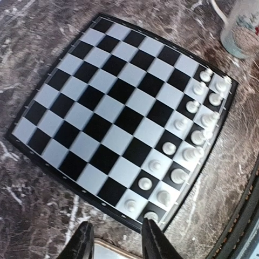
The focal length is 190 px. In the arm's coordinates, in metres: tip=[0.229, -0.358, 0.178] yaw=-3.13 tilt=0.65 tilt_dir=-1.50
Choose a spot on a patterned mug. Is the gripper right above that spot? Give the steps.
Patterned mug: at (250, 24)
Spot straight below the gripper: (123, 196)
Gap right in the image ≈ 0.205 m
Gap up in the image ≈ 0.228 m
Image right, in the arm's axes = (cos(yaw), sin(yaw)) = (cos(-3.13), sin(-3.13)) = (-1.000, -0.012)
Image up, in the arm's axes = (-sin(yaw), cos(yaw)) = (0.012, -1.000)
Move = gap right × image right + gap up × image up = 0.205 × (-1.000, -0.012) + 0.228 × (0.012, -1.000) = (-0.202, -0.230) m
Goal = tip + move = (0.229, -0.358) + (-0.202, -0.230) = (0.027, -0.588) m
Length of the move = √((-0.202)² + (-0.230)²) = 0.306 m
Lined up (within 0.02 m)? 0.306 ≥ 0.02, so no
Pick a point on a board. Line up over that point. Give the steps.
Board: at (124, 103)
Spot straight below the gripper: (123, 196)
Gap right in the image ≈ 0.005 m
Gap up in the image ≈ 0.127 m
Image right, in the arm's axes = (cos(yaw), sin(yaw)) = (cos(-3.13), sin(-3.13)) = (-1.000, -0.012)
Image up, in the arm's axes = (-sin(yaw), cos(yaw)) = (0.012, -1.000)
Move = gap right × image right + gap up × image up = 0.005 × (-1.000, -0.012) + 0.127 × (0.012, -1.000) = (-0.003, -0.127) m
Goal = tip + move = (0.229, -0.358) + (-0.003, -0.127) = (0.226, -0.485) m
Length of the move = √((-0.003)² + (-0.127)²) = 0.127 m
Lined up already (within 0.02 m)? 0.127 ≥ 0.02, so no
